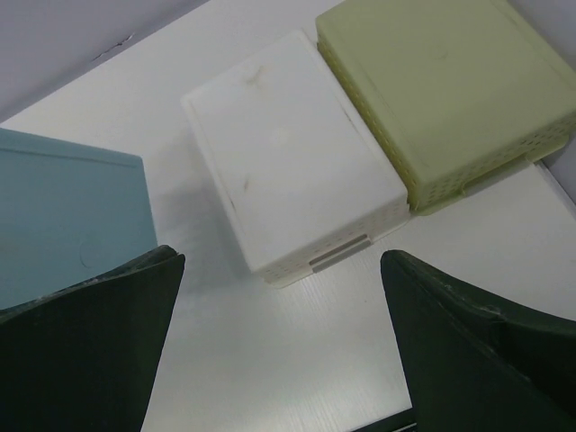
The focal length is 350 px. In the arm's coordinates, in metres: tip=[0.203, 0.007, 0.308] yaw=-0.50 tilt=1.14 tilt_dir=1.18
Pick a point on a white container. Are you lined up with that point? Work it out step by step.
White container: pixel (310, 189)
Spot straight below the gripper: (342, 289)
Gap right in the image ≈ -0.025 m
Gap up in the image ≈ 0.106 m
Image right, in the arm's axes = (cos(yaw), sin(yaw)) = (cos(-0.50), sin(-0.50)) = (0.878, -0.479)
Image up, in the arm's axes = (-sin(yaw), cos(yaw)) = (0.479, 0.878)
Move = gap right × image right + gap up × image up = -0.025 × (0.878, -0.479) + 0.106 × (0.479, 0.878) = (0.029, 0.105) m
Goal = tip + move = (0.203, 0.007) + (0.029, 0.105) = (0.232, 0.112) m
Distance to move = √(0.029² + 0.105²) = 0.109 m
Lined up (within 0.02 m)? 0.109 ≥ 0.02, so no
